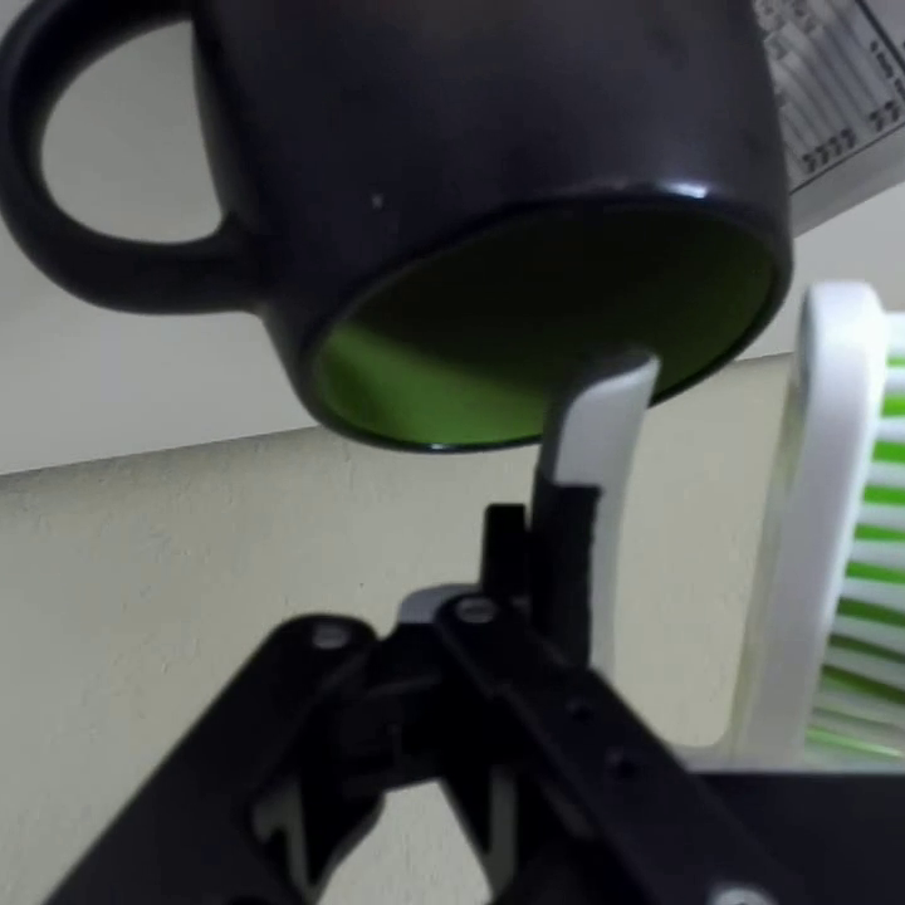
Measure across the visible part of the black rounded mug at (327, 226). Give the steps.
True span ~ 12.5 cm
Edge pixels: (8, 226), (791, 226)
Apparent span = 791 - 8 = 783 px
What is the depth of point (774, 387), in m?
0.49
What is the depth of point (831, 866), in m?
0.08
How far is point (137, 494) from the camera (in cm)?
42.4
